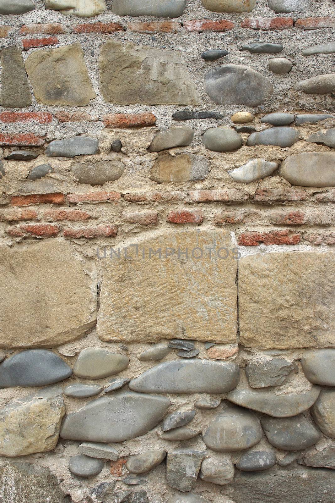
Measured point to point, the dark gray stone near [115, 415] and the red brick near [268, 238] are 0.88m apart.
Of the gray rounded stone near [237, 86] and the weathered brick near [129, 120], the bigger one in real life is the gray rounded stone.
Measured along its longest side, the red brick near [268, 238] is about 0.23m.
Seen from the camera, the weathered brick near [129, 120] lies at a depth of 1.70m.
